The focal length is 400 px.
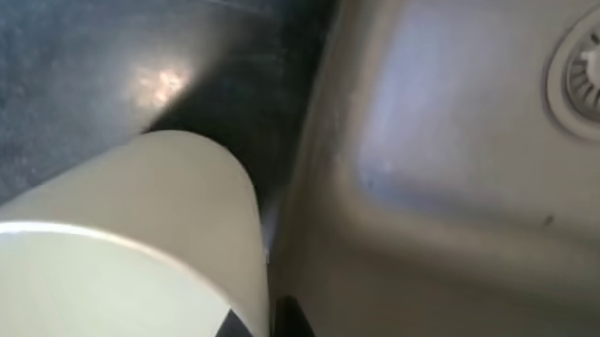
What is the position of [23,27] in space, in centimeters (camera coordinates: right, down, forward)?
(-9.5, -4.8, 13.0)

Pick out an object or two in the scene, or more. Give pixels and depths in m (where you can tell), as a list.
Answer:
- basin [464, 134]: 0.146 m
- cup [84, 268]
- bench [22, 60]: 0.135 m

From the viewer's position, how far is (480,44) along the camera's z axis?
0.131m

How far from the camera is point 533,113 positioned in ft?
0.464

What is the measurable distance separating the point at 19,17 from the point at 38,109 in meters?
0.033

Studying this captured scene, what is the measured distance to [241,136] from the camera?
0.144 meters

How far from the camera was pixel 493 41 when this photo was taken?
131mm

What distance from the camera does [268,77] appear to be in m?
0.134

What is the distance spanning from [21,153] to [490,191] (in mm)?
184

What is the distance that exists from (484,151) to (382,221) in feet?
0.147

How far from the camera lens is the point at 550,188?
15.5 centimetres

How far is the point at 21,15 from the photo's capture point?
0.420 ft

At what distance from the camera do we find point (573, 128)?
0.144 metres

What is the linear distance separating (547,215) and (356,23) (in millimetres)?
105

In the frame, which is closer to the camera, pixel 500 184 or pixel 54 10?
pixel 54 10

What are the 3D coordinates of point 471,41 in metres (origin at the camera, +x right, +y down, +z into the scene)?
(0.053, -0.040, 0.131)
